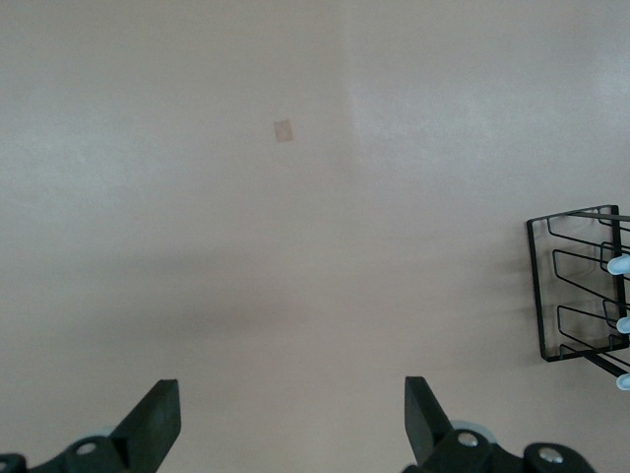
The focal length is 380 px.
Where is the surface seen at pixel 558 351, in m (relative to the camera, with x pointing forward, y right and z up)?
(0.593, 0.378, -0.173)

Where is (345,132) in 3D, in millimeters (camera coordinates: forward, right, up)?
(548, 39, 155)

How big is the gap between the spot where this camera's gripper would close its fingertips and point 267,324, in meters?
0.430

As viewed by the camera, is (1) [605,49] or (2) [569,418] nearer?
(1) [605,49]

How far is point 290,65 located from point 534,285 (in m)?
0.486

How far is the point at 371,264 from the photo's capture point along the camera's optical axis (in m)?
0.573

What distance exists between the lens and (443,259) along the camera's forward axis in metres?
0.574

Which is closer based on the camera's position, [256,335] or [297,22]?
[297,22]

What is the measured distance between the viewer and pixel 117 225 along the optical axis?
56.2 cm

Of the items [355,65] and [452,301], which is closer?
[355,65]

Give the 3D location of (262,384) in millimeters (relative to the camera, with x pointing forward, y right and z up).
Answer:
(597, -87, -226)

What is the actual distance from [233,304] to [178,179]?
0.659 feet

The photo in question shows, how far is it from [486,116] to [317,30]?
0.888ft

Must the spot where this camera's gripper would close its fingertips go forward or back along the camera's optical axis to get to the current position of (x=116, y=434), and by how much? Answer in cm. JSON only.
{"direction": "back", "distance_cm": 4.9}

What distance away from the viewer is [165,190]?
0.557 meters

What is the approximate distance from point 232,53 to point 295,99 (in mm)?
107

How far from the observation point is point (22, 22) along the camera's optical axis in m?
0.525

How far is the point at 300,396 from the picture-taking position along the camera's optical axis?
60.0cm

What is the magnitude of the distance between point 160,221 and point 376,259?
1.066 ft

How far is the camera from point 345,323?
1.919 feet

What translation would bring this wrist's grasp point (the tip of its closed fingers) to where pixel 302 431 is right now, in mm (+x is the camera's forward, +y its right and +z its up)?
(443, -14, -242)

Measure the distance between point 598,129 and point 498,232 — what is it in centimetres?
20.3

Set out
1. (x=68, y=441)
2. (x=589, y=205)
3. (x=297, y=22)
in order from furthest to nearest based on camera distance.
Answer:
(x=68, y=441) > (x=589, y=205) > (x=297, y=22)

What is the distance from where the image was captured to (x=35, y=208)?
55.8cm

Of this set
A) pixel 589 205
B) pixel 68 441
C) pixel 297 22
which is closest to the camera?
pixel 297 22

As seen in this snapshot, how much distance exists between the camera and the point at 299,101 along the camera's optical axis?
0.542 m

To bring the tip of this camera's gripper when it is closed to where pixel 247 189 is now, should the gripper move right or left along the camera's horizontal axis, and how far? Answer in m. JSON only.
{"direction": "left", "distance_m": 0.093}
